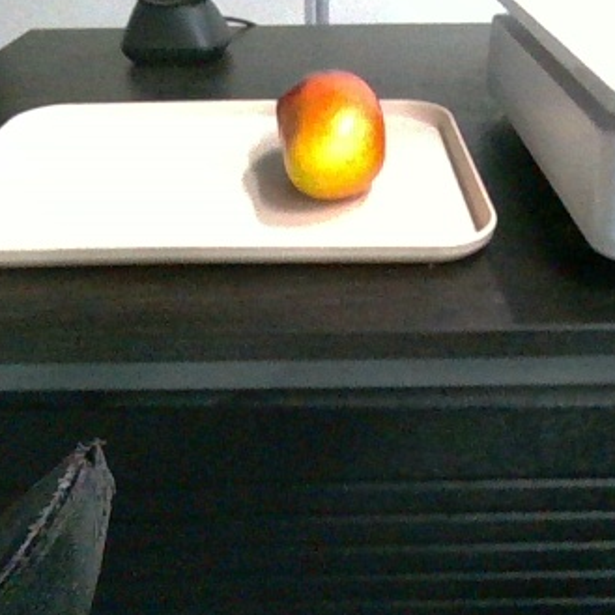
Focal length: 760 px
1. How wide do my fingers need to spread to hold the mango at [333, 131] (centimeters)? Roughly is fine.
6 centimeters
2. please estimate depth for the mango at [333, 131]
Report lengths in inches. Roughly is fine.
15 inches
